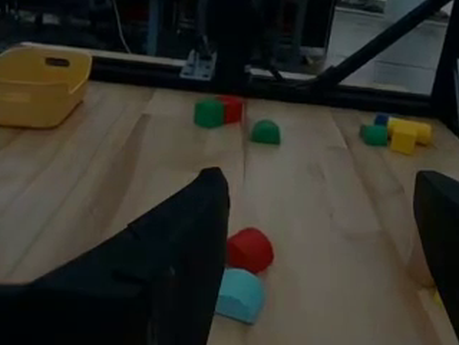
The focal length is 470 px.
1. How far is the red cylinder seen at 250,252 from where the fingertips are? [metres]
0.270 m.
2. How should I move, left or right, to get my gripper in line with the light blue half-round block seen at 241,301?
Left.
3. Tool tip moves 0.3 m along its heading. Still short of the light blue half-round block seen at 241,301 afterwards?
No.
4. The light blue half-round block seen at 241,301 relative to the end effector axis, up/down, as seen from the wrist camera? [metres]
Down: 0.170 m.
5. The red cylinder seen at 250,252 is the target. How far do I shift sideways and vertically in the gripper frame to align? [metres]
Left: 0.040 m, down: 0.169 m.
